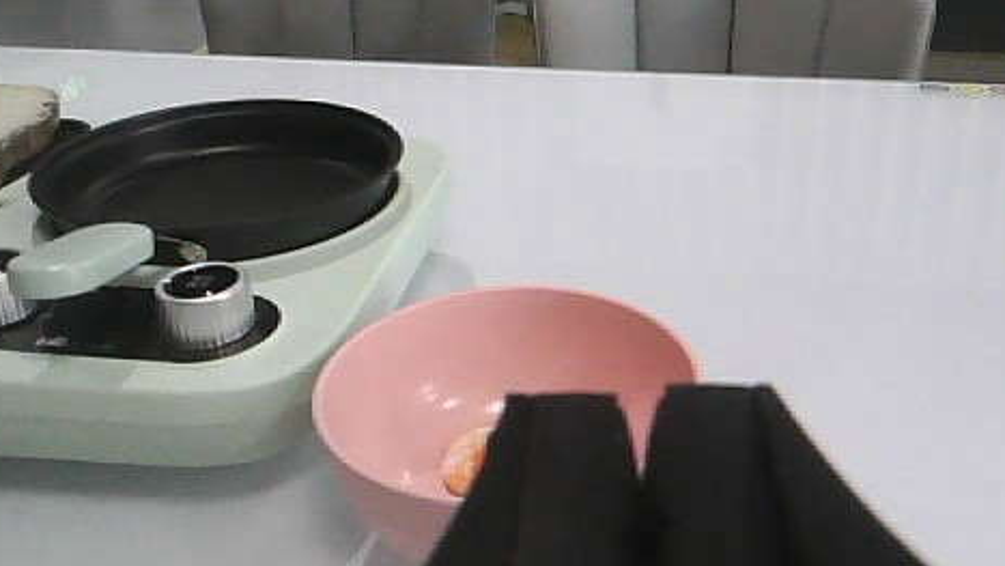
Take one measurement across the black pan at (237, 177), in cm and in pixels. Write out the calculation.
Actual size ≈ 16.1 cm
Edge pixels: (31, 179), (394, 179)
Size in pixels = 394 - 31 = 363 px
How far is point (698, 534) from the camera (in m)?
0.089
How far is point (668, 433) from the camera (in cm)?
10.3
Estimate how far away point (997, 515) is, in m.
0.398
